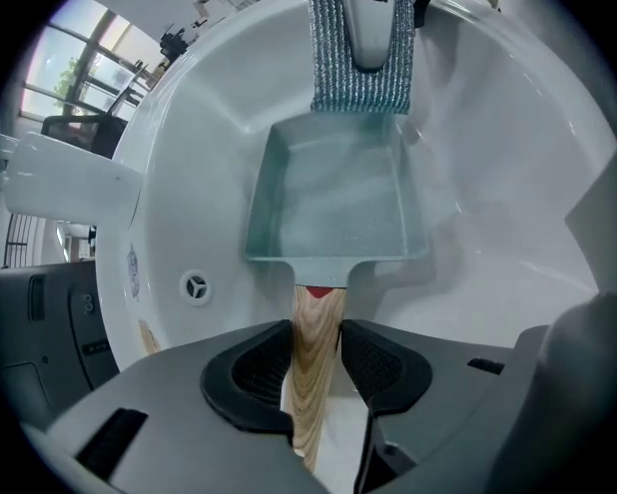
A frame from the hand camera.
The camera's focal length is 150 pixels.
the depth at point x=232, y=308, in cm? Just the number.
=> 11.4
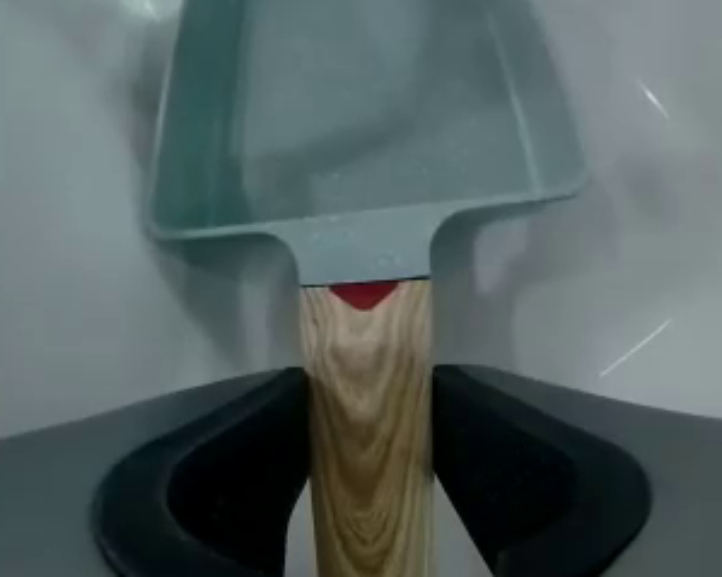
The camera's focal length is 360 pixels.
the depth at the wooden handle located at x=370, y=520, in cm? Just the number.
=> 9.7
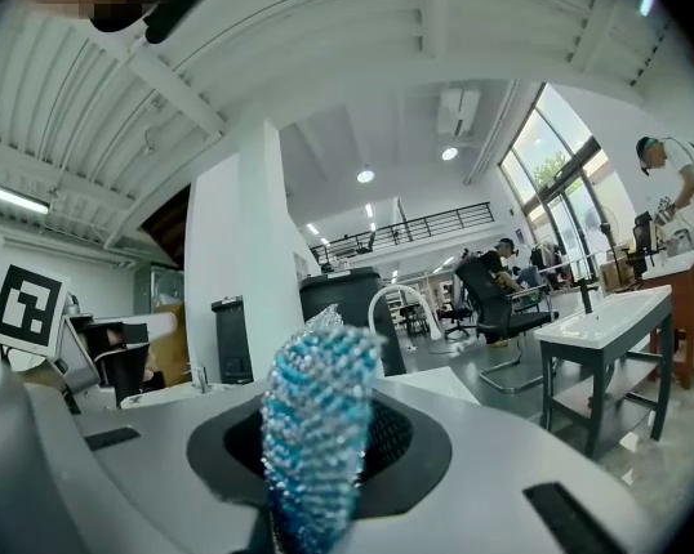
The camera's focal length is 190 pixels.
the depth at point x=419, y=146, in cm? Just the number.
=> 474.1
